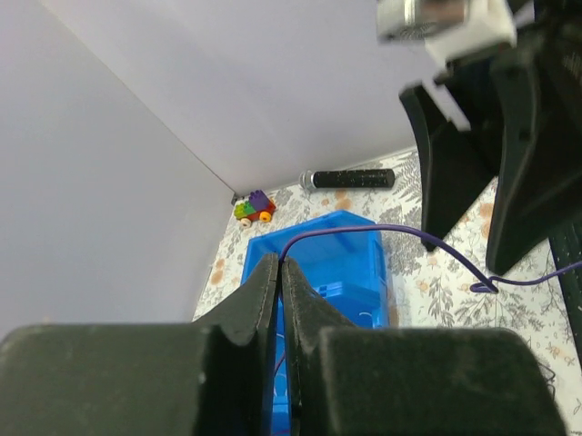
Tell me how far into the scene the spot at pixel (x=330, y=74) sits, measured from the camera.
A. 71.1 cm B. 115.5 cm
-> A
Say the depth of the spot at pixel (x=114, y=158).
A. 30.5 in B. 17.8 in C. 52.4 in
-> A
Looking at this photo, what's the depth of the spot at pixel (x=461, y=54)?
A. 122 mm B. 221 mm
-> B
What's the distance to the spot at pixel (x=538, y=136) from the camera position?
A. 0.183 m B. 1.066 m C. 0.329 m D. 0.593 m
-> A
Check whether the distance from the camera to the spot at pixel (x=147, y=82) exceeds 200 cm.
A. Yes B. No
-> B
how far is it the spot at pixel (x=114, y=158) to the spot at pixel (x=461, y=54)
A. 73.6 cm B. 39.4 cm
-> A
